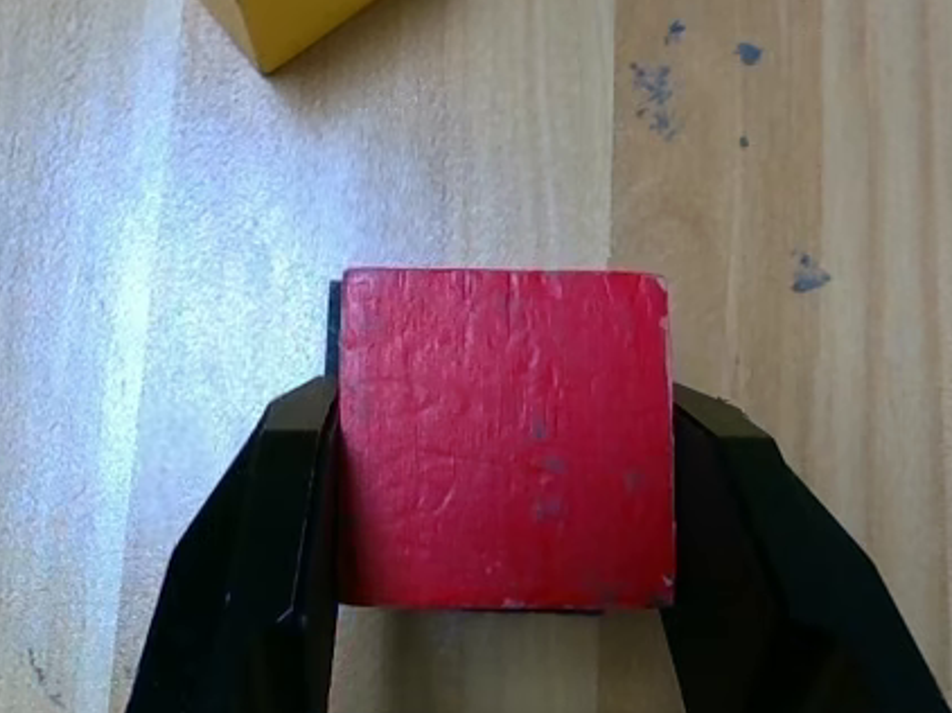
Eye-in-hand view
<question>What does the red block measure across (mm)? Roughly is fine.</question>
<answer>About 40mm.</answer>
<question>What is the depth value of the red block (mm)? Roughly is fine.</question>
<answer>About 110mm.</answer>
